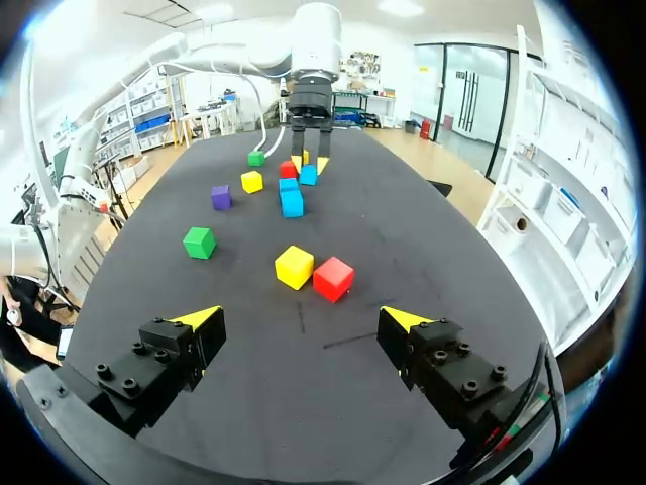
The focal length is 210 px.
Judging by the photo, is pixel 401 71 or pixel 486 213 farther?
pixel 401 71

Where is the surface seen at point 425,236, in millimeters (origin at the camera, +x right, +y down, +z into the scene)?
(179, 3, 295)

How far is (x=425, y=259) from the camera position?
26.1 cm

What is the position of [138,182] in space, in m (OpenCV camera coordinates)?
(-2.452, -0.761, 2.280)

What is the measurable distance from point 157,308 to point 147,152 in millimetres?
5032

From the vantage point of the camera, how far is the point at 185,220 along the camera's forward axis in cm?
32.3

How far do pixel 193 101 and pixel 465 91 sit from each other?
5.238m

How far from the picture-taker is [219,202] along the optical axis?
0.336 meters

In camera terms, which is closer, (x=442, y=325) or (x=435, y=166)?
(x=442, y=325)

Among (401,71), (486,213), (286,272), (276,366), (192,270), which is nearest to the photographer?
(276,366)

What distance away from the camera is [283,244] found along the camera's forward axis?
28.4 cm

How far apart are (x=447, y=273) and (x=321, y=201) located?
0.233 meters

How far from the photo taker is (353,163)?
497mm

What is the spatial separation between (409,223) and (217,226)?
304 mm

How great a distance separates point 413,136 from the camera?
394.1 centimetres

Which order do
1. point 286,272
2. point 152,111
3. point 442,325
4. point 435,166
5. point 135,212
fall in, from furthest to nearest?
point 152,111 > point 435,166 > point 135,212 > point 286,272 > point 442,325

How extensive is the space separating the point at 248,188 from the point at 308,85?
220mm

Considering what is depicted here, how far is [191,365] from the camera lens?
2.42 inches

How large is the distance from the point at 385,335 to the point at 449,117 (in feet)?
16.175

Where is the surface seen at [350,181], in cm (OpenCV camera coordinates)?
(8.5, -11.0, 42.3)

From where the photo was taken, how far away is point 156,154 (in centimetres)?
318.2

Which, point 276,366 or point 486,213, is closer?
point 276,366

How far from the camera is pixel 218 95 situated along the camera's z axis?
3120 millimetres
